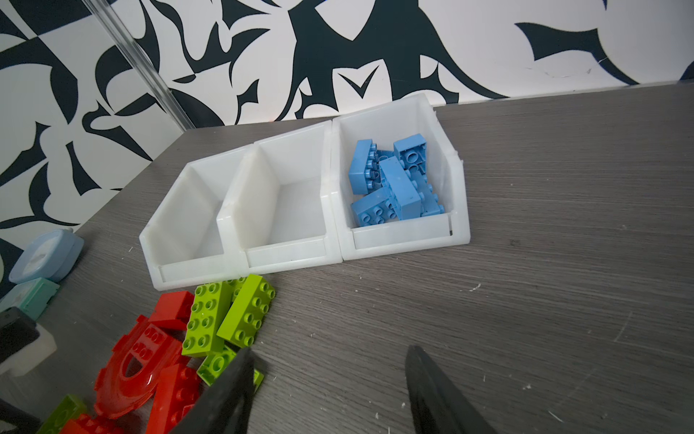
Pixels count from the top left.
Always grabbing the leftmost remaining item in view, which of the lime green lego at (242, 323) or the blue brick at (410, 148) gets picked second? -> the blue brick
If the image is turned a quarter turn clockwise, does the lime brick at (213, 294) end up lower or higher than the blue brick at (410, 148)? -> higher
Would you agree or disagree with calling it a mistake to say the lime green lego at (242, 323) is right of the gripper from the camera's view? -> agree
